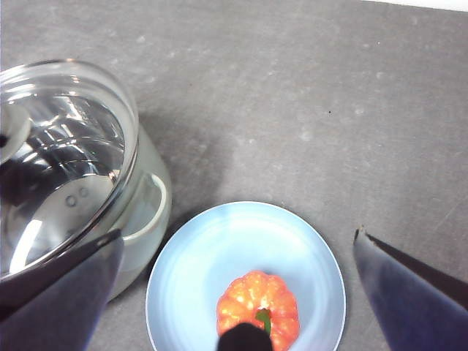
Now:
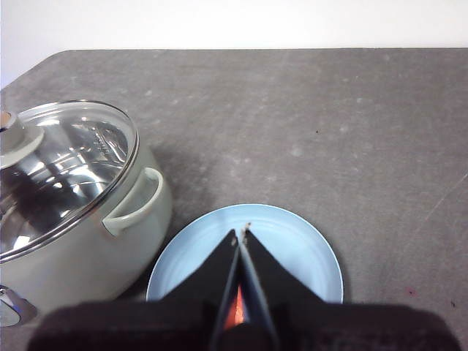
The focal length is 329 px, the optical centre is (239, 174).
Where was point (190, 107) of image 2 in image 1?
[189, 64]
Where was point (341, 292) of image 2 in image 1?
[343, 310]
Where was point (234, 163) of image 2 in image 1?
[237, 143]
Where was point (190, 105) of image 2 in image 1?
[189, 61]
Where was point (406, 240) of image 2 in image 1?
[411, 252]
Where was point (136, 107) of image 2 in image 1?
[127, 58]
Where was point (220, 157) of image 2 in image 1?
[222, 134]
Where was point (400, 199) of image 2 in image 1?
[410, 205]
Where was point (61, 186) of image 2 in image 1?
[48, 165]
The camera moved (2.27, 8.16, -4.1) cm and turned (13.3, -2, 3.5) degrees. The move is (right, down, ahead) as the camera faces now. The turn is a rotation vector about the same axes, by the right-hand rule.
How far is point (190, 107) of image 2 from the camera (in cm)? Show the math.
In image 1: (189, 64)
Lens distortion: small
Corrected for the turn = (189, 64) rotated by (-13.3, 2, -3.5) degrees = (199, 147)
Shift in y = 147 - 107 = 40 px
Pixels from centre = 147 - 174 = -27 px
Depth = (focal length * move down - pixels from centre * move ahead) / shift = (329 * 8.16 - (-27) * (-4.1)) / 40 = (2684.64 - 110.7) / 40 = 2573.94 / 40 = 64.3 cm
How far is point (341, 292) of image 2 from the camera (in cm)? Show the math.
In image 1: (343, 310)
Lens distortion: small
Corrected for the turn = (343, 310) rotated by (-13.3, 2, -3.5) degrees = (383, 405)
Shift in y = 405 - 292 = 113 px
Pixels from centre = 405 - 174 = 231 px
Depth = (focal length * move down - pixels from centre * move ahead) / shift = (329 * 8.16 - 231 * (-4.1)) / 113 = (2684.64 - (-947.1)) / 113 = 3631.74 / 113 = 32.1 cm
